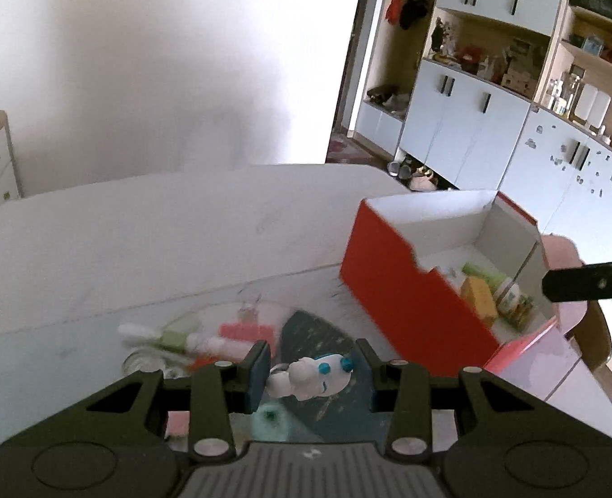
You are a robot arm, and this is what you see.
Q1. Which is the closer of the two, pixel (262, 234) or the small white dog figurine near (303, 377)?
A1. The small white dog figurine near (303, 377)

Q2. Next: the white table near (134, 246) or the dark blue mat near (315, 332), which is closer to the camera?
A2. The dark blue mat

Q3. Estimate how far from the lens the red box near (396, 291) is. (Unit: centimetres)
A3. 31.6 cm

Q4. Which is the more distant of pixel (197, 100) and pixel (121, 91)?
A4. Pixel (197, 100)

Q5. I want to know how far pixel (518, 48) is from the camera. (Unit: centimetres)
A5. 170.7 cm

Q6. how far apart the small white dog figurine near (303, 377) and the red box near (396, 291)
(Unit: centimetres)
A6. 21.8 cm

